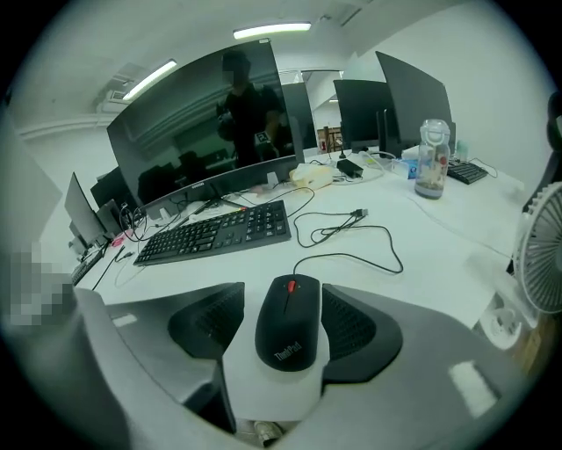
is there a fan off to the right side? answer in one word yes
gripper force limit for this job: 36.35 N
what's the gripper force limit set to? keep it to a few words 36.35 N
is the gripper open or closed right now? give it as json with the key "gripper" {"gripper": "open"}
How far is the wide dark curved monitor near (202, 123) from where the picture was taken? 274 millimeters
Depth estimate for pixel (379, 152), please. 508 millimeters
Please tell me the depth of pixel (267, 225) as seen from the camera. 247 millimeters
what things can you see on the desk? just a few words monitors, keyboards, a mouse, a bottle, cables
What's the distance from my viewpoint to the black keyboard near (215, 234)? 262 millimeters
